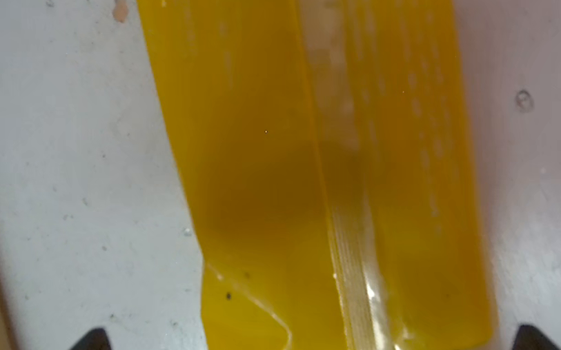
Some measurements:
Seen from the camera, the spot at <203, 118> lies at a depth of 120 millimetres.
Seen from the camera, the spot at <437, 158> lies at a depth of 112 millimetres.
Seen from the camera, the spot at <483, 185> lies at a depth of 135 millimetres.
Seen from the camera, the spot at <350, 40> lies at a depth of 108 millimetres.
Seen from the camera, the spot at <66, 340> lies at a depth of 187 millimetres.
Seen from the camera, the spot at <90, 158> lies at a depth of 165 millimetres.
